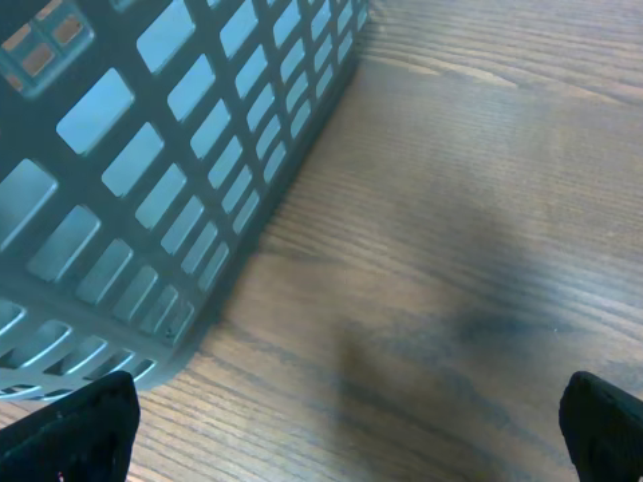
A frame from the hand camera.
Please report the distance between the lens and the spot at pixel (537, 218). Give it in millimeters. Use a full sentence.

The camera sees the spot at pixel (537, 218) at a depth of 267 millimeters.

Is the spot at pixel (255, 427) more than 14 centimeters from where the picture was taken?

Yes.

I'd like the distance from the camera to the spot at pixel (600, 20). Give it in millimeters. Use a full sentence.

The spot at pixel (600, 20) has a depth from the camera of 342 millimeters.

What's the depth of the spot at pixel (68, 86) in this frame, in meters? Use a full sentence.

The distance from the camera to the spot at pixel (68, 86) is 0.119 meters.

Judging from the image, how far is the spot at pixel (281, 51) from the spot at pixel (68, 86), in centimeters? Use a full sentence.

The spot at pixel (68, 86) lies at a distance from the spot at pixel (281, 51) of about 12.1 centimeters.

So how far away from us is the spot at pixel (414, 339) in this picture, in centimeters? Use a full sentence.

Looking through the camera, the spot at pixel (414, 339) is about 24.5 centimeters away.

